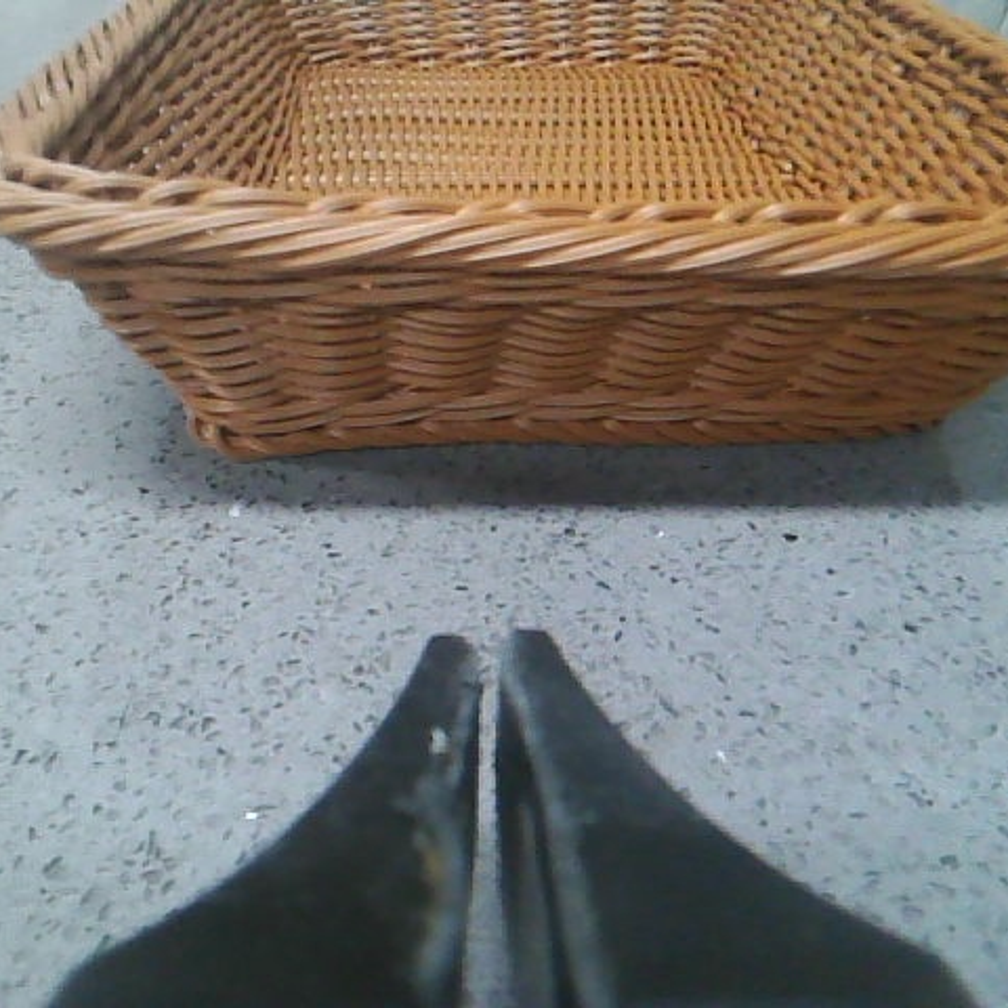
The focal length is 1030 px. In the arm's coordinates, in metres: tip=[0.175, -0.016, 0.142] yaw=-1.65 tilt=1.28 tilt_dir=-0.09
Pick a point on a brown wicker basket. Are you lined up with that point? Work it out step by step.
Brown wicker basket: at (374, 221)
Spot straight below the gripper: (460, 948)
Gap right in the image ≈ -0.020 m
Gap up in the image ≈ 0.083 m
Image right, in the arm's axes = (cos(yaw), sin(yaw)) = (cos(-1.65), sin(-1.65)) = (-0.079, -0.997)
Image up, in the arm's axes = (-sin(yaw), cos(yaw)) = (0.997, -0.079)
Move = gap right × image right + gap up × image up = -0.020 × (-0.079, -0.997) + 0.083 × (0.997, -0.079) = (0.084, 0.013) m
Target = tip + move = (0.175, -0.016) + (0.084, 0.013) = (0.259, -0.003) m
Length of the move = √(0.084² + 0.013²) = 0.085 m
Lined up (within 0.02 m)? 0.085 ≥ 0.02, so no
